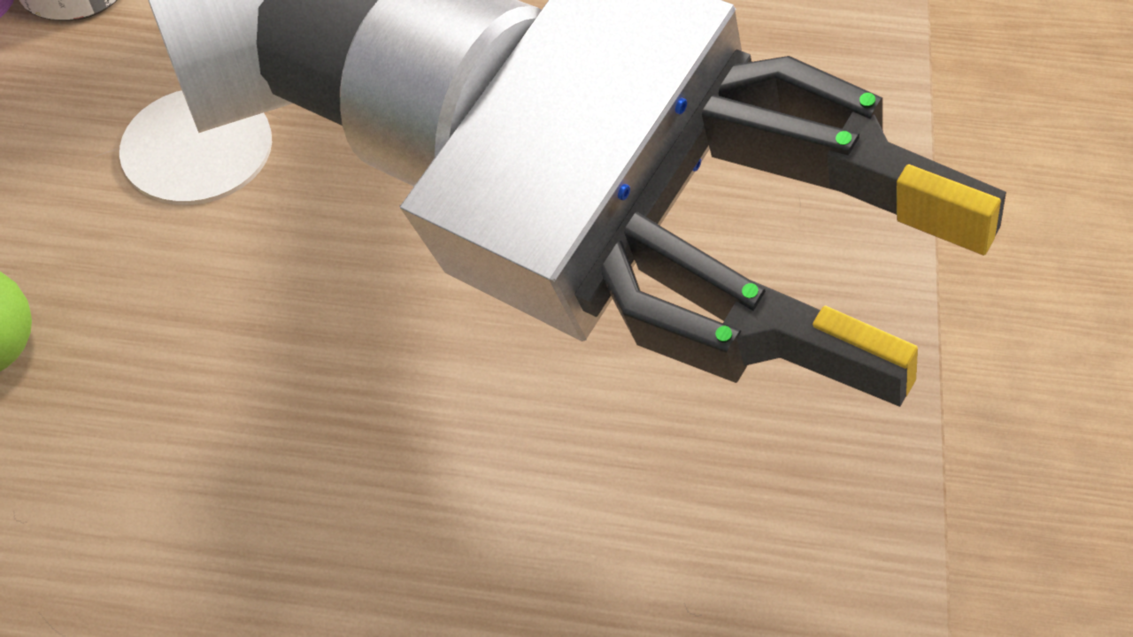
Prompt: What is the depth value of the coaster at (189, 157)? Round it.
Response: Looking through the camera, the coaster at (189, 157) is about 73 cm away.

Prompt: Is the camera more than 70 cm away from the spot at pixel (628, 47)? (yes/no)
Response: no

Prompt: Looking at this photo, what's the depth of the spot at pixel (773, 92)? Round it.
Response: The spot at pixel (773, 92) sits 38 cm from the camera.

Prompt: Let me know the depth of the spot at pixel (140, 128). Round it.
Response: The spot at pixel (140, 128) sits 74 cm from the camera.

Prompt: Tell me how far into the scene the spot at pixel (396, 459) sits, measured from the camera. Round it.
Response: Relative to the camera, the spot at pixel (396, 459) sits at a depth of 62 cm.

Prompt: what's the real distance the coaster at (189, 157) to the spot at pixel (628, 47)
Round it.
Response: distance from the coaster at (189, 157) to the spot at pixel (628, 47) is roughly 42 cm

Prompt: The spot at pixel (350, 68) or the spot at pixel (393, 512): which one is farther away from the camera?
Response: For the spot at pixel (350, 68) versus the spot at pixel (393, 512), the deeper object is the spot at pixel (393, 512).

